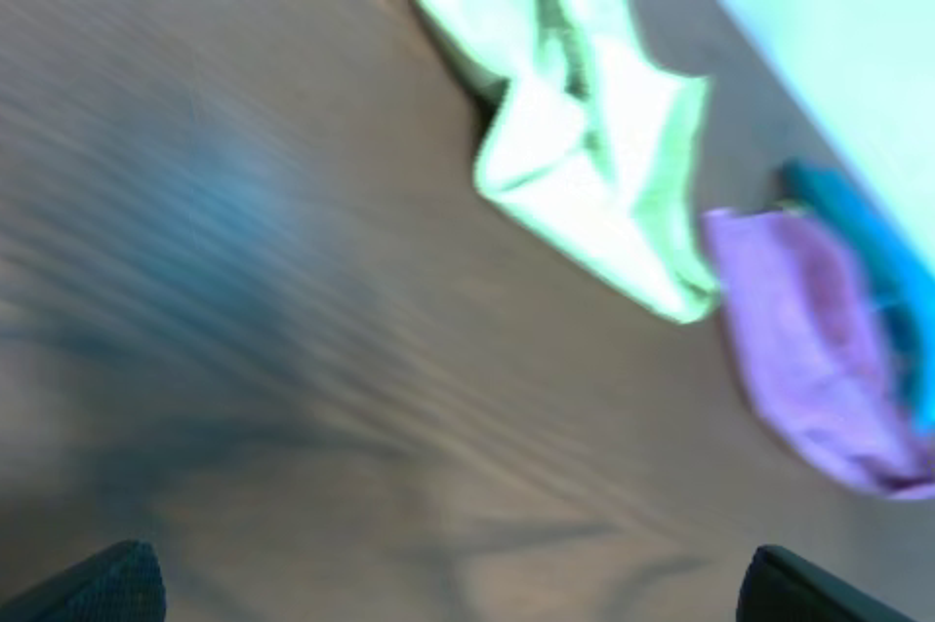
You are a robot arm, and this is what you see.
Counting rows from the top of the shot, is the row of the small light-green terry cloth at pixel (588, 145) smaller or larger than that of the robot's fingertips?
smaller
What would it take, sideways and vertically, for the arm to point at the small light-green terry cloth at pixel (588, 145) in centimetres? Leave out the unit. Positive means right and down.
(8, -2)
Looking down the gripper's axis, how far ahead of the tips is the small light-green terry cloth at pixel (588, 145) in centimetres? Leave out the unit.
27
